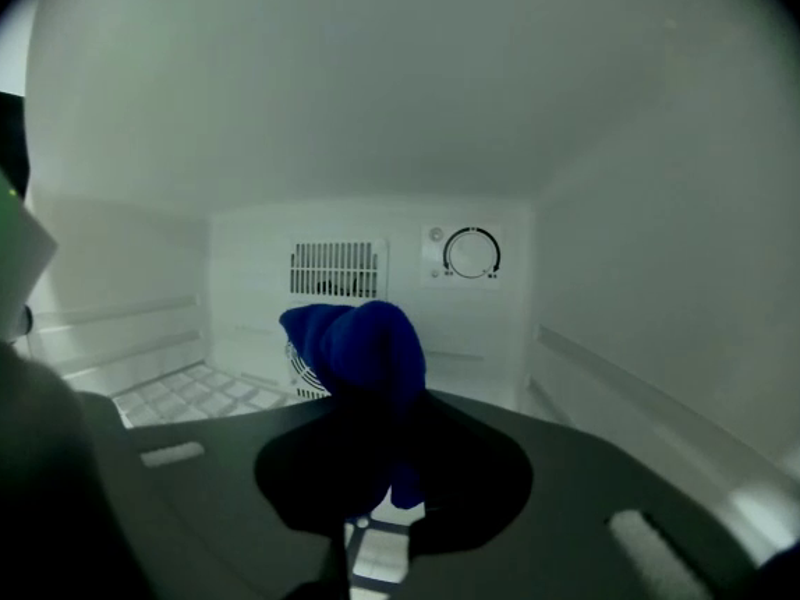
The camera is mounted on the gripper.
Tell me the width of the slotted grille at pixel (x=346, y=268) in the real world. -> 4.8 cm
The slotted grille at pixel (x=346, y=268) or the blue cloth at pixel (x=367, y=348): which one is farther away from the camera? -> the slotted grille
